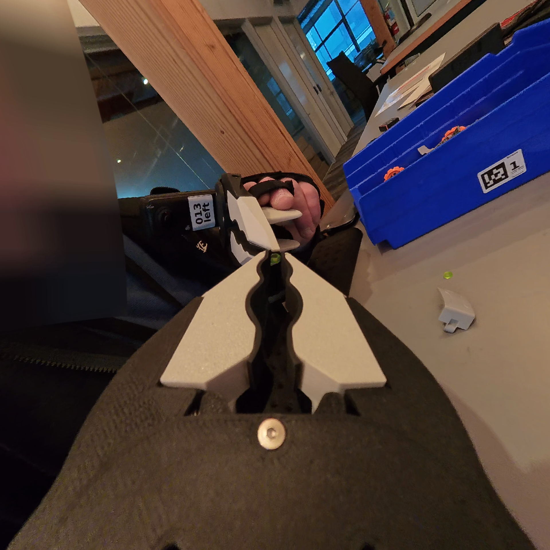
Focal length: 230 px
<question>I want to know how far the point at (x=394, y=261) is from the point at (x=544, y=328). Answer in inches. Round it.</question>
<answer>Roughly 7 in.</answer>
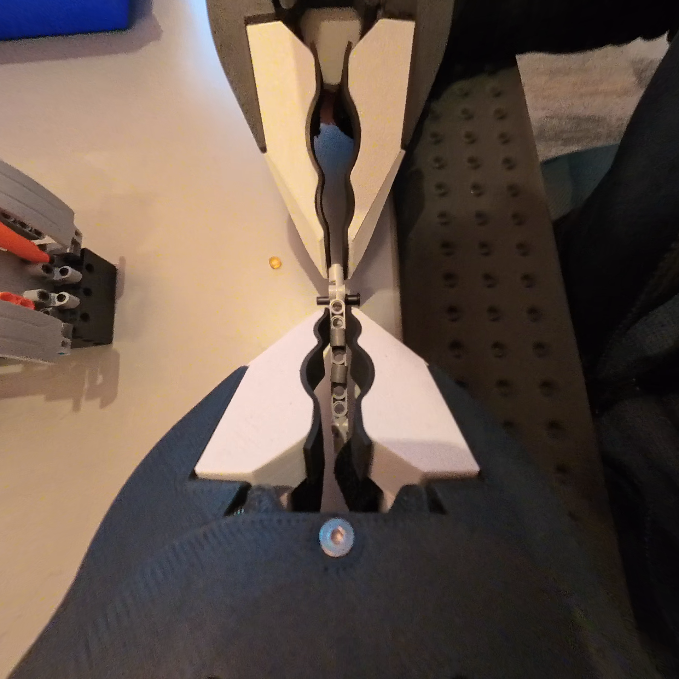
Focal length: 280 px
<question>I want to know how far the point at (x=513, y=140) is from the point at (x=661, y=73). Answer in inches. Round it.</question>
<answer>Roughly 3 in.</answer>
